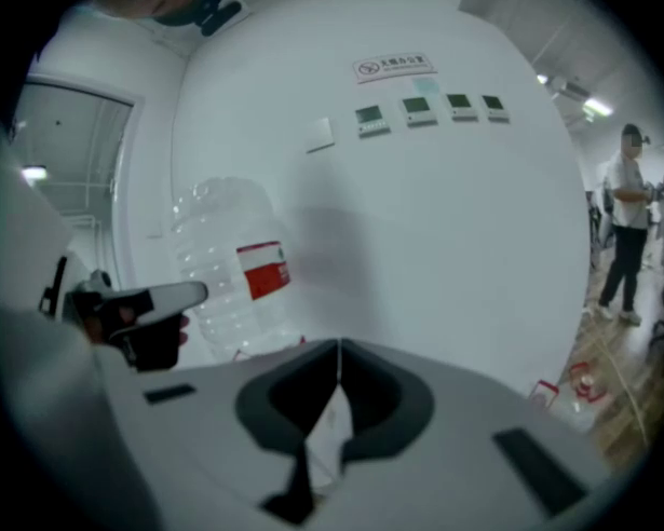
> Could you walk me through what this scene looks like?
A fisheye view shows an indoor space with a large white wall, and parts of a grey and black gripper fill the foreground. A big clear plastic bottle with a red and white label stands near the wall, which has a row of small control panels and a sign on it. On the right, a person in a white top and dark trousers stands on a wood-look floor.
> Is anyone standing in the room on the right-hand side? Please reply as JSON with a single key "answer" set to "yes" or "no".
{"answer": "yes"}
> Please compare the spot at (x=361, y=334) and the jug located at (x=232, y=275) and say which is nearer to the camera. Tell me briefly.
It looks like the jug located at (x=232, y=275) is nearer.
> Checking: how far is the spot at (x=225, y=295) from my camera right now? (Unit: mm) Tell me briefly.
The depth is 302 mm.
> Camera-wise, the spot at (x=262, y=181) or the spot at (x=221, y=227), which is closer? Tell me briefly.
Looks like the spot at (x=221, y=227).
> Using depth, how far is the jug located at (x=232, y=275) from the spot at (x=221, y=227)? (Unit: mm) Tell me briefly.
The distance is about 97 mm.
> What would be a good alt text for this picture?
Fisheye view from a gripper facing a white wall with a large clear plastic bottle and a row of small wall panels.
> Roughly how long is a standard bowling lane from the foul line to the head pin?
It is about 18 metres, or 60 feet, from the foul line to the head pin.
